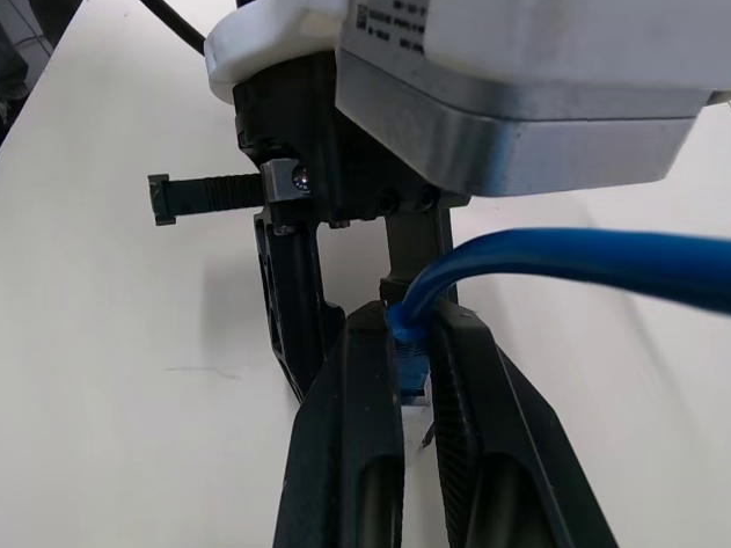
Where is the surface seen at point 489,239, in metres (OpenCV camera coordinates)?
(0.017, -0.005, 0.062)

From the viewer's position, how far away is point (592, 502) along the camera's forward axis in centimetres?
5.6

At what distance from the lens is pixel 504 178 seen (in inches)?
1.98

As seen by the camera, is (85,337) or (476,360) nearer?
(476,360)

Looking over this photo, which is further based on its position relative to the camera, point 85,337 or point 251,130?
point 85,337

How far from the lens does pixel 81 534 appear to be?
0.391 ft

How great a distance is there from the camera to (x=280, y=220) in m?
0.11

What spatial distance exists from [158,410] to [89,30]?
0.21 metres

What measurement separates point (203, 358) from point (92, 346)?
0.119 feet

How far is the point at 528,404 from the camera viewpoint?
67 millimetres

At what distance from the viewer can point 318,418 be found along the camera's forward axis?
66mm

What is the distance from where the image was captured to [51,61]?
0.710 ft

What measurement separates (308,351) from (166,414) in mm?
57

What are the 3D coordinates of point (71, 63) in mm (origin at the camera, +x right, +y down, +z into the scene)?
(-143, -102, 217)

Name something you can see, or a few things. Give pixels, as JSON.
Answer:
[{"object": "blue cable", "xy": [550, 257]}]

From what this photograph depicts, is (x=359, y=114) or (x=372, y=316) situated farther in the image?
(x=372, y=316)

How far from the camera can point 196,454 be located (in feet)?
0.44
